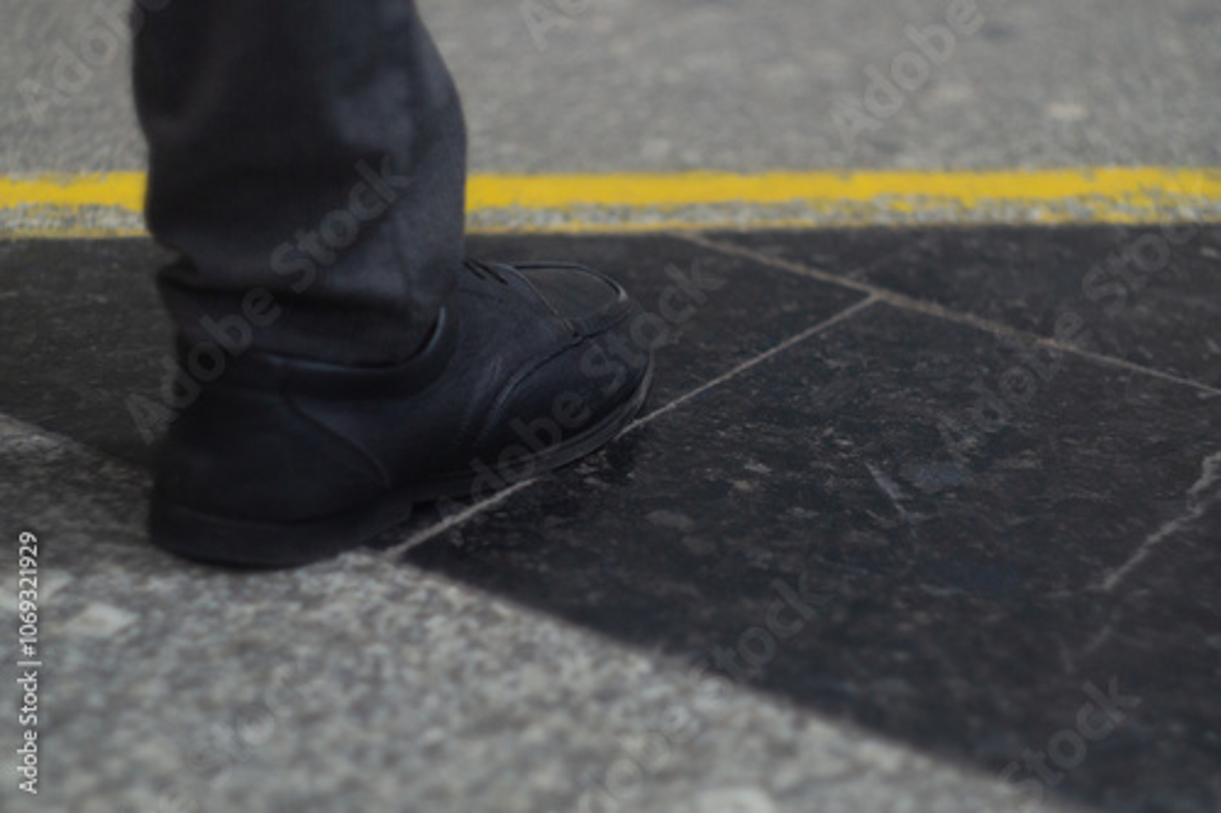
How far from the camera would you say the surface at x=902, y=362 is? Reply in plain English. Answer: Roughly 1.346 m from the viewpoint.
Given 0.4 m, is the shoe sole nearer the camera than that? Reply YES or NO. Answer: NO
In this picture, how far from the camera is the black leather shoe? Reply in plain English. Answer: The black leather shoe sits about 1.088 m away.
